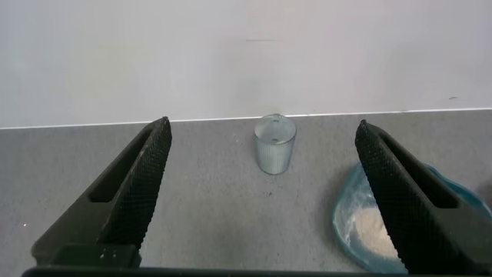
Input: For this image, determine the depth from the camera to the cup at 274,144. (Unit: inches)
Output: 18.1 inches
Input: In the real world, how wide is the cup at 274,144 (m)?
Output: 0.073 metres
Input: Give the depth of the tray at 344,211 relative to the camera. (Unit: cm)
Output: 43.2 centimetres
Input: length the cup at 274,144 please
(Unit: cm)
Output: 12.8 centimetres
